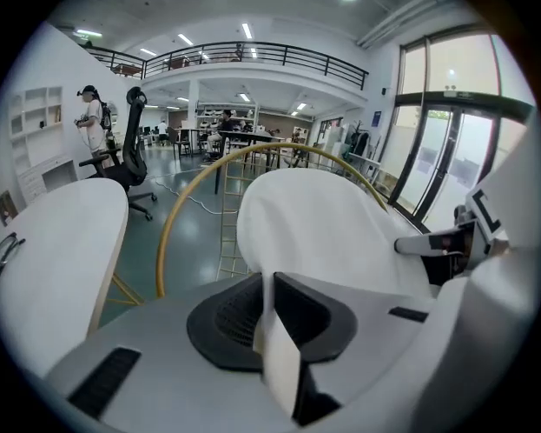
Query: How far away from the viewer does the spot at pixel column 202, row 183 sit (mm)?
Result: 1668 millimetres or so.
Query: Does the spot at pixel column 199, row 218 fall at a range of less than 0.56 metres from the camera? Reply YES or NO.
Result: NO
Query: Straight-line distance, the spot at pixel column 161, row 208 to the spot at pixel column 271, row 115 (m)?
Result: Estimated: 6.202 metres.
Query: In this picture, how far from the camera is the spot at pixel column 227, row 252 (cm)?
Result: 88.5 centimetres.
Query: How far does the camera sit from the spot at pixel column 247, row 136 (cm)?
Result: 113.1 centimetres.
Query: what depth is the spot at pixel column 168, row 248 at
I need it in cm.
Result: I'd say 77.1 centimetres.
